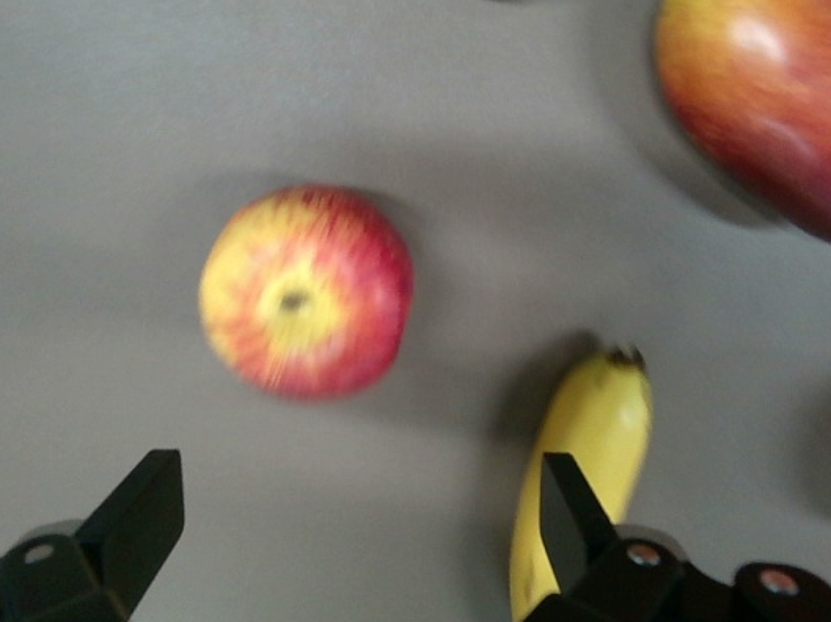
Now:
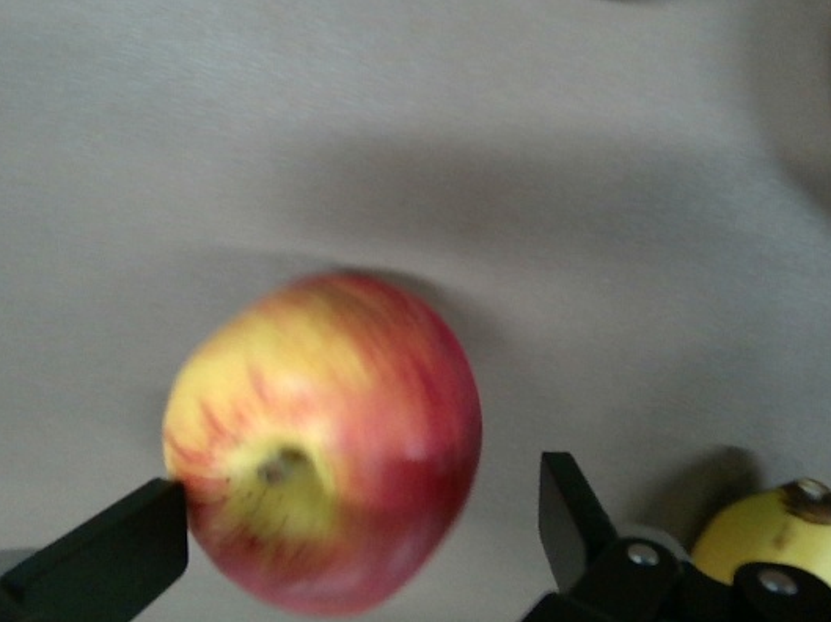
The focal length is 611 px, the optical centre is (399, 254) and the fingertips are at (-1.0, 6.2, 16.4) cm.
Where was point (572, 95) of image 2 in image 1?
[465, 68]
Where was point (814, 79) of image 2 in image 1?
[634, 60]
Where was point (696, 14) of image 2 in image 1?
[552, 13]
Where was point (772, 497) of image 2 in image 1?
[601, 357]
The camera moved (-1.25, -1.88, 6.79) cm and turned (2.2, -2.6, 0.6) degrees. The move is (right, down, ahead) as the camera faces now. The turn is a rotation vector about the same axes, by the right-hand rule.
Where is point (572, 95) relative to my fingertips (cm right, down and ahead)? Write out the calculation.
In image 1: (465, 68)
Lens distortion: small
With the camera's turn undone = (465, 68) rotated by (-2.2, 2.6, -0.6) degrees = (491, 92)
Parallax in x = 491 − 572 = -81 px
Pixels from centre = 491 − 399 = 92 px
Depth = (focal length × move right − pixels from centre × move ahead) ÷ parallax = (611 × (-1.25) − 92 × 6.79) ÷ (-81) = (-763.75 − 624.68) ÷ (-81) = -1388.43 ÷ (-81) = 17.1 cm
Right of the camera = (x − centre x) × depth ÷ focal length = (572 − 399) × 17.1 ÷ 611 = 4.8 cm
Down from the camera = (y − centre y) × depth ÷ focal length = (95 − 254) × 17.1 ÷ 611 = -4.4 cm
Offset = (right, down, depth) − fingertips = (4.8, -4.4, 17.1) − (-1.0, 6.2, 16.4) = (5.8, -10.6, 0.7) cm
Is that point where the fingertips would close? no
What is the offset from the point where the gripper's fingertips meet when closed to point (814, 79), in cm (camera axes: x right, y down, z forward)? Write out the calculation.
In image 1: (634, 60)
Lens distortion: small
With the camera's turn undone = (634, 60) rotated by (-2.2, 2.6, -0.6) degrees = (662, 80)
Parallax in x = 662 − 814 = -152 px
Pixels from centre = 662 − 399 = 263 px
Depth = (focal length × move right − pixels from centre × move ahead) ÷ parallax = (611 × (-1.25) − 263 × 6.79) ÷ (-152) = (-763.75 − 1785.77) ÷ (-152) = -2549.52 ÷ (-152) = 16.8 cm
Right of the camera ≈ 11.6 cm
Down from the camera ≈ -4.9 cm
Offset = (right, down, depth) − fingertips = (11.6, -4.9, 16.8) − (-1.0, 6.2, 16.4) = (12.6, -11.1, 0.4) cm
Is that point where the fingertips would close? no
